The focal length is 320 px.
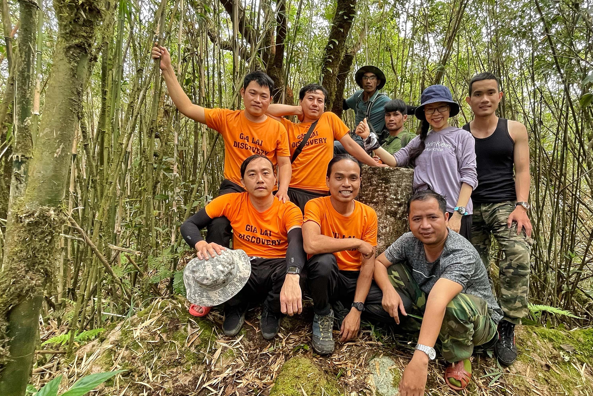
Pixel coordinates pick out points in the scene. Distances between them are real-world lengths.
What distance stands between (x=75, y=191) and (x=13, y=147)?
5.54ft

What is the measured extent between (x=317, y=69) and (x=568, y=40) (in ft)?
9.74

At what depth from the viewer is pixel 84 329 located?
104 inches

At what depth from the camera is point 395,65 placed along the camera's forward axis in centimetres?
535

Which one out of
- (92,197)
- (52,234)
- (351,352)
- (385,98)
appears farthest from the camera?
(385,98)

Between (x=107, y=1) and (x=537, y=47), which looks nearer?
(x=107, y=1)

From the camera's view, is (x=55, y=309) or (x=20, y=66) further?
(x=55, y=309)

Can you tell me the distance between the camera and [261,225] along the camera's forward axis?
2359 mm

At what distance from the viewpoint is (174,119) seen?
112 inches

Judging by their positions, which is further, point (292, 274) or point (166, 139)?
point (166, 139)

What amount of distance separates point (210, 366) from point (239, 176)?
139 centimetres

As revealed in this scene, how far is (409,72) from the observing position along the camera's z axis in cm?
509

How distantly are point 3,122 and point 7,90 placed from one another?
1.06 ft

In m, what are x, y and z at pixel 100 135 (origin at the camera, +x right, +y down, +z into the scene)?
(-1.25, -0.41, 2.28)

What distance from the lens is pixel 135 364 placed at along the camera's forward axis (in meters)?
2.00

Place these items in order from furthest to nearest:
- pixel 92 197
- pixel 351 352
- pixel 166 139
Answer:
pixel 166 139, pixel 92 197, pixel 351 352

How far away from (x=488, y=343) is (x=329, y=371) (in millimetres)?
1148

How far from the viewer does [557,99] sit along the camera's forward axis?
3.00 meters

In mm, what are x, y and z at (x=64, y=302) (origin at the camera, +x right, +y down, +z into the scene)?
(-1804, 831, 2762)

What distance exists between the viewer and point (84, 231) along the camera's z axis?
232cm

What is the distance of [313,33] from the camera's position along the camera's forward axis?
4.44m

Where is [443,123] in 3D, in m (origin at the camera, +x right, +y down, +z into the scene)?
(1.23, -0.62, 2.54)

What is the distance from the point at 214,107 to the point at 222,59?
21.3 inches
